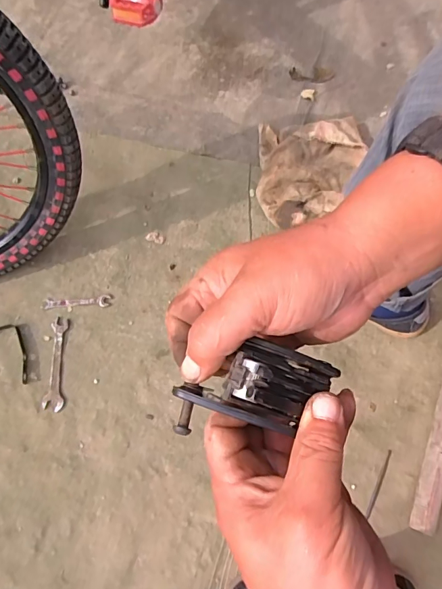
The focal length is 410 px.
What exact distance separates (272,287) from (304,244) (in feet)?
0.097

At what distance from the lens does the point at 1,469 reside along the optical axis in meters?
0.611

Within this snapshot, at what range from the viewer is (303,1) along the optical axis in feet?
3.156

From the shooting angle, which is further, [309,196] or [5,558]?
[309,196]

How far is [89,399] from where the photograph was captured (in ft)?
2.143

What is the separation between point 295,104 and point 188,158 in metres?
0.256

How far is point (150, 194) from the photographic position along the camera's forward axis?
2.516 ft

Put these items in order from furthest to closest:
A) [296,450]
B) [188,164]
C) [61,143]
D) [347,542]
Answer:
[188,164], [61,143], [296,450], [347,542]

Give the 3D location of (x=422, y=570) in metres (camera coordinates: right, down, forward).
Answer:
(0.293, 0.401, 0.594)

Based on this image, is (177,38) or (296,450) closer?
(296,450)

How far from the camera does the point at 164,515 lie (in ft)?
1.939

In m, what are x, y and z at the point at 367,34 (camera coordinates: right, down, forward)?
(0.328, -0.585, 0.917)

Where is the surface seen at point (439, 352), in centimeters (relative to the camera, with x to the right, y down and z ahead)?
(36.2, 9.6, 67.7)

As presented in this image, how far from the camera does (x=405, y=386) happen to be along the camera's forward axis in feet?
2.228

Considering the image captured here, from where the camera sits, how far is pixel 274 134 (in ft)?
2.599

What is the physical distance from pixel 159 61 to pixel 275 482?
35.47 inches

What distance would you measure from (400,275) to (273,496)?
0.443 ft

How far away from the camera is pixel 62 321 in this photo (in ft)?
2.249

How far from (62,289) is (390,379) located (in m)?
0.578

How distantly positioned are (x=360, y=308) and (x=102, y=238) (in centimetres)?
59.7

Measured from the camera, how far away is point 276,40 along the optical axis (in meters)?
0.934

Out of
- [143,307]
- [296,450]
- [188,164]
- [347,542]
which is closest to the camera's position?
[347,542]

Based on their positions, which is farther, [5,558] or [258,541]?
[5,558]
